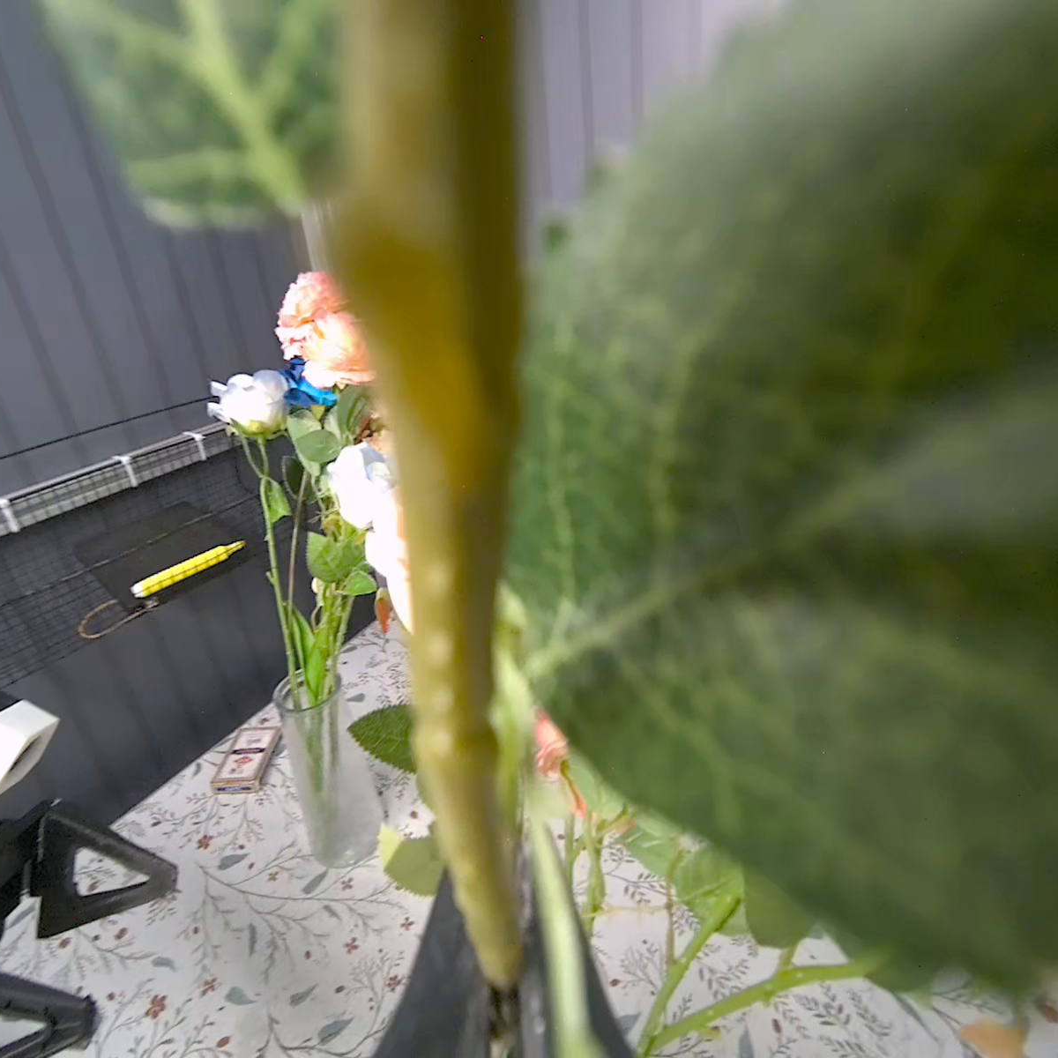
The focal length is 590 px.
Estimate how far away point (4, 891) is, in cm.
31.2
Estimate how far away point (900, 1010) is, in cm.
48.7
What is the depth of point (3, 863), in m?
0.31
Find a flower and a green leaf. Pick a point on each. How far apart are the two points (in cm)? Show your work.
Flower: at (252, 394), depth: about 56.6 cm
Green leaf: at (382, 729), depth: about 24.4 cm
Gap in the image plane: about 27.0 cm
Depth gap = 56.6 - 24.4 = 32.2 cm
Total distance = sqrt(gap in the image plane^2 + depth gap^2) = sqrt(27.0^2 + 32.2^2) = 42.0 cm
